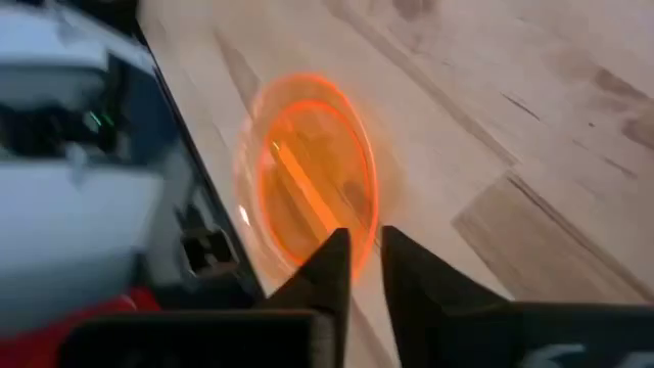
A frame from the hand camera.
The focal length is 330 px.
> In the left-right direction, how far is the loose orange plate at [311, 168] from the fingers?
left 26 millimeters
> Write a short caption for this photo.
Gripper above a wooden surface
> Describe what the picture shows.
A dark gripper reaches toward a translucent, bright orange-rimmed round object on a wooden surface, with a blurry, cluttered background on the left.
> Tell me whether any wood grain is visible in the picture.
Yes, it is.
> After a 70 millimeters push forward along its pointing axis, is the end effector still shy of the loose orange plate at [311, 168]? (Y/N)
Y
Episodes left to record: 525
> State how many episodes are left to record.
There are 525 episodes left to record.
